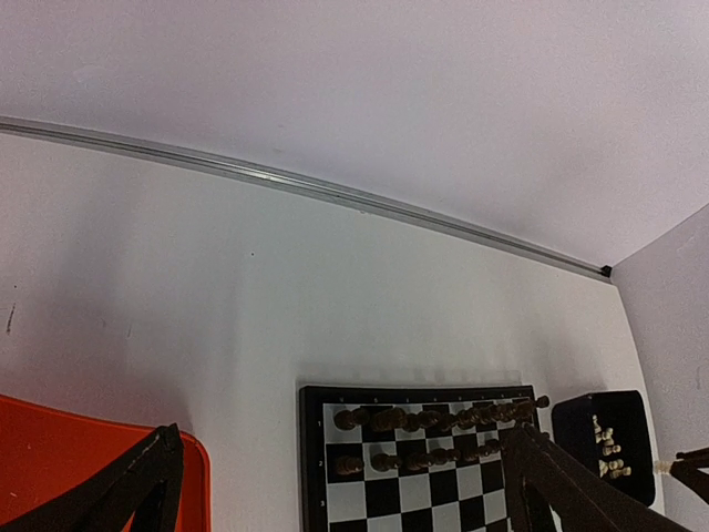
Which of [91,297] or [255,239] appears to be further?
[255,239]

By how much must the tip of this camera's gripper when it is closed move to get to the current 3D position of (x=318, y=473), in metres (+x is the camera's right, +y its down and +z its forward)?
(-0.019, 0.109, 0.158)

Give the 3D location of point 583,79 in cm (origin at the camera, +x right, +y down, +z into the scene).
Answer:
(25.4, -19.0, 31.3)

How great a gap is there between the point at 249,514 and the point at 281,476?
4.0 centimetres

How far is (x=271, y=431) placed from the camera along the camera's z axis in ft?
0.873

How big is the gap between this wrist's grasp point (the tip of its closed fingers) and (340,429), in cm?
20.0

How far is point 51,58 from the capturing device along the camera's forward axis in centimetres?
25.0

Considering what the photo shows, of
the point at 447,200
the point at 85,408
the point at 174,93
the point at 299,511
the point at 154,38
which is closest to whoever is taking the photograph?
the point at 85,408

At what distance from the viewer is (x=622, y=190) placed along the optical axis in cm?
47.6

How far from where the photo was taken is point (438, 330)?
1.274 ft

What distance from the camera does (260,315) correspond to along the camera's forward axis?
1.025ft

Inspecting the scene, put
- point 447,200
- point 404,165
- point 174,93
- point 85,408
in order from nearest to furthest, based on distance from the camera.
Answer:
1. point 85,408
2. point 174,93
3. point 404,165
4. point 447,200

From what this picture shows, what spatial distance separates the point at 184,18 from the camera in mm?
252

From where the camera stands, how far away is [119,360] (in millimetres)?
240

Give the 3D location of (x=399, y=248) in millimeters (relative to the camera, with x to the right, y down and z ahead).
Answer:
(63, -10, 422)

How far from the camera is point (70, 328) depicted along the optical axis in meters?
0.232

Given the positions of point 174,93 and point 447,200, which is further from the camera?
point 447,200

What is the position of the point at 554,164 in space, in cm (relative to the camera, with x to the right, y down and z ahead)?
(27.6, -12.2, 43.1)

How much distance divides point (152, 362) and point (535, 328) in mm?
462

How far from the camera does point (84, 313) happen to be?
243mm

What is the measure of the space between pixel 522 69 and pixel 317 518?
432mm

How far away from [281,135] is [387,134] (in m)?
0.112

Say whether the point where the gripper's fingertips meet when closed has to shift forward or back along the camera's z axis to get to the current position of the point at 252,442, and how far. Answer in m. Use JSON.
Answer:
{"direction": "forward", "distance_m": 0.162}

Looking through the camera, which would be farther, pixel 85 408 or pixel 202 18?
pixel 202 18

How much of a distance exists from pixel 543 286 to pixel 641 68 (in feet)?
1.140

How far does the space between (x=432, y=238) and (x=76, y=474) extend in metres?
0.437

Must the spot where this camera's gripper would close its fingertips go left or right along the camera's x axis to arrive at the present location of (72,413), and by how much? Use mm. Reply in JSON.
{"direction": "left", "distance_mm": 158}
